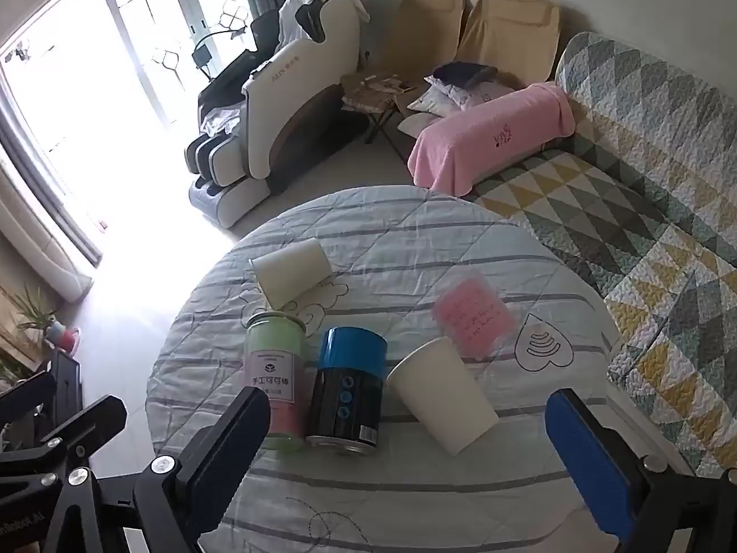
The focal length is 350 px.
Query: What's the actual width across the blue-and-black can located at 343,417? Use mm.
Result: Around 61 millimeters, I'd say.
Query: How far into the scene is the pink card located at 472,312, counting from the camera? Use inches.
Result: Roughly 13 inches from the viewpoint.
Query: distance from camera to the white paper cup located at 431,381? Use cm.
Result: The camera is 28 centimeters from the white paper cup located at 431,381.
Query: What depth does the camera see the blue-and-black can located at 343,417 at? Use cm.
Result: 28 centimeters or so.
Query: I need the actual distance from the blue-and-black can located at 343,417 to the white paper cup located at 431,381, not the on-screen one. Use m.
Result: Just about 0.08 meters.
